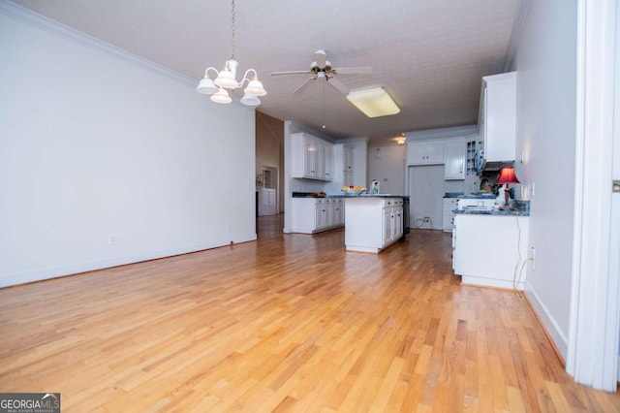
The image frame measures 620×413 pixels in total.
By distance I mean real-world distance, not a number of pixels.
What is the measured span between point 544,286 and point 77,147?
15.3ft

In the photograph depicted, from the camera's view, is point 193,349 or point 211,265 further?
point 211,265

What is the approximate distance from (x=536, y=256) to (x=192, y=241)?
442 cm

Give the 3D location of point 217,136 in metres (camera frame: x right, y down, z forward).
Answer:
(-1.65, -1.26, 4.99)

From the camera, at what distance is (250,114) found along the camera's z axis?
5.71 m

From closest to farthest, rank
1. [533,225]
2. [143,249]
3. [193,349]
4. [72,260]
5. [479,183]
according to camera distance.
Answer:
[193,349] < [533,225] < [72,260] < [143,249] < [479,183]

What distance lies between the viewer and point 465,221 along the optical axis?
2.87 m

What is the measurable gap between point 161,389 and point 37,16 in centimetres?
385

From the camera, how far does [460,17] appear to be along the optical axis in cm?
290

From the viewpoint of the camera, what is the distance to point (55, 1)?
2.69m

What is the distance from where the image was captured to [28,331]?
1852 mm

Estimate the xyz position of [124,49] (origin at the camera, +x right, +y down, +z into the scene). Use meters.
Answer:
(-2.38, -2.01, 3.58)

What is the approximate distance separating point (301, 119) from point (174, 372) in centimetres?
623

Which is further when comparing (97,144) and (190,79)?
(190,79)

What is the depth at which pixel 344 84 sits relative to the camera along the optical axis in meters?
4.41

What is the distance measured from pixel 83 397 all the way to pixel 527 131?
3632 mm

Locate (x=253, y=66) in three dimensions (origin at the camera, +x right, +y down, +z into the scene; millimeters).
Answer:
(-819, -2024, 4035)

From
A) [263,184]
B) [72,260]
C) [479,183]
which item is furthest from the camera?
[263,184]

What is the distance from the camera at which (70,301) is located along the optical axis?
7.87 ft

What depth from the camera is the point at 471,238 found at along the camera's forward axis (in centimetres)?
285

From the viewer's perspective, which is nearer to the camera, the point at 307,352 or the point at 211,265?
the point at 307,352

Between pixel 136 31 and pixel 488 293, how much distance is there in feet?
15.2

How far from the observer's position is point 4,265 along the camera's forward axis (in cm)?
270
